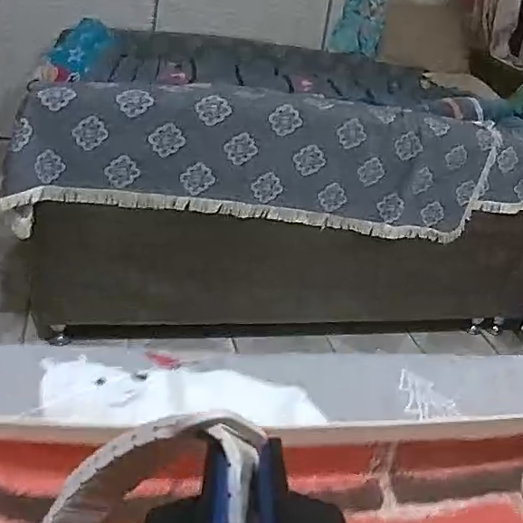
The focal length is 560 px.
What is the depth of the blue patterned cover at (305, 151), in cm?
143.7
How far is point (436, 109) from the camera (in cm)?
213.7
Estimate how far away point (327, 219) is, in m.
1.444
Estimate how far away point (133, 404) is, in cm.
29.2
